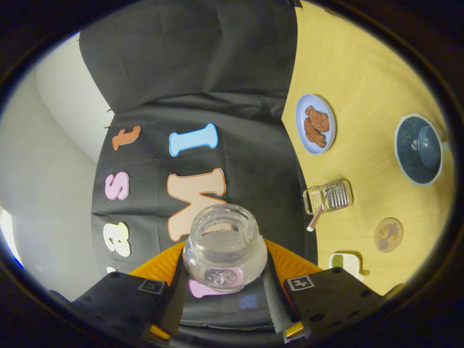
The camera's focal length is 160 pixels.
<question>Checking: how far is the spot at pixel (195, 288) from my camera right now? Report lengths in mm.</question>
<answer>I'd say 527 mm.</answer>
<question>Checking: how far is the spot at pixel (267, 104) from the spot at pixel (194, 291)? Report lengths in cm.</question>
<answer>Around 131.8 cm, point to point.</answer>
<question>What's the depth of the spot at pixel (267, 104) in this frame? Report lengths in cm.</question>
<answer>Estimated at 97.3 cm.</answer>
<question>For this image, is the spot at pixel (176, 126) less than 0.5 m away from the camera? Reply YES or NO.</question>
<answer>NO</answer>
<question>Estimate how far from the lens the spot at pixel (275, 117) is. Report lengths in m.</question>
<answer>The depth is 0.919 m.</answer>
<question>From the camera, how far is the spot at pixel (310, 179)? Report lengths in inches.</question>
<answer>22.1 in.</answer>
